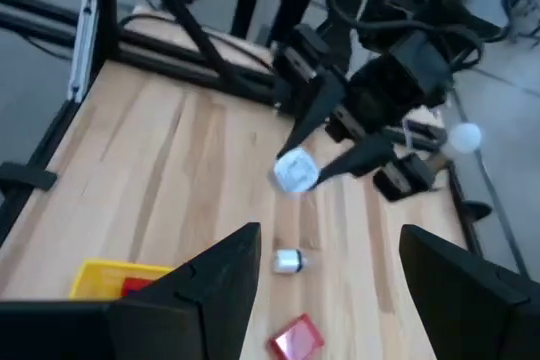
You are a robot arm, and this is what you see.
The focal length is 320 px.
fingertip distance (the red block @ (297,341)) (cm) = 34.7
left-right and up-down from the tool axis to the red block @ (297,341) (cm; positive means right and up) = (-1.7, -27.3)
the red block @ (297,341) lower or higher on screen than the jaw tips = lower
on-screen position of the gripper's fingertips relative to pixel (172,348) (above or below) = above
